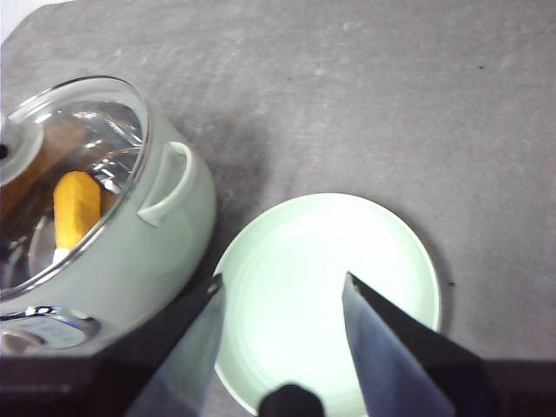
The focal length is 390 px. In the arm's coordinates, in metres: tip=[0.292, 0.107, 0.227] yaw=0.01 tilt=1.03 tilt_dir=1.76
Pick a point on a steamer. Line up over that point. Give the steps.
Steamer: pixel (166, 226)
Spot straight below the gripper: (363, 401)
Error right in the picture ≈ -0.142 m
Error up in the picture ≈ 0.127 m
Picture right, in the arm's axes = (cos(yaw), sin(yaw)) = (cos(0.01), sin(0.01)) = (1.000, 0.010)
Picture up, in the arm's axes = (-sin(yaw), cos(yaw)) = (-0.010, 1.000)
Move = error right · picture right + error up · picture up = -0.142 · (1.000, 0.010) + 0.127 · (-0.010, 1.000) = (-0.143, 0.126) m
New position = tip + move = (0.292, 0.107) + (-0.143, 0.126) = (0.149, 0.233) m
Length of the move = √((-0.143)² + 0.126²) = 0.191 m
Lined up before moving (within 0.02 m)? 0.191 ≥ 0.02, so no
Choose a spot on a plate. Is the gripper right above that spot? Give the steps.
Plate: pixel (391, 252)
Spot straight below the gripper: (363, 401)
Error right in the picture ≈ 0.039 m
Error up in the picture ≈ 0.113 m
Picture right, in the arm's axes = (cos(yaw), sin(yaw)) = (cos(0.01), sin(0.01)) = (1.000, 0.010)
Picture up, in the arm's axes = (-sin(yaw), cos(yaw)) = (-0.010, 1.000)
Move = error right · picture right + error up · picture up = 0.039 · (1.000, 0.010) + 0.113 · (-0.010, 1.000) = (0.038, 0.113) m
New position = tip + move = (0.292, 0.107) + (0.038, 0.113) = (0.330, 0.220) m
Length of the move = √(0.038² + 0.113²) = 0.119 m
Lined up (within 0.02 m)? 0.119 ≥ 0.02, so no
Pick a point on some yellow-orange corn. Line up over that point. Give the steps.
Yellow-orange corn: pixel (74, 208)
Spot straight below the gripper: (363, 401)
Error right in the picture ≈ -0.257 m
Error up in the picture ≈ 0.174 m
Picture right, in the arm's axes = (cos(yaw), sin(yaw)) = (cos(0.01), sin(0.01)) = (1.000, 0.010)
Picture up, in the arm's axes = (-sin(yaw), cos(yaw)) = (-0.010, 1.000)
Move = error right · picture right + error up · picture up = -0.257 · (1.000, 0.010) + 0.174 · (-0.010, 1.000) = (-0.259, 0.171) m
New position = tip + move = (0.292, 0.107) + (-0.259, 0.171) = (0.033, 0.278) m
Length of the move = √((-0.259)² + 0.171²) = 0.310 m
Lined up before moving (within 0.02 m)? 0.310 ≥ 0.02, so no
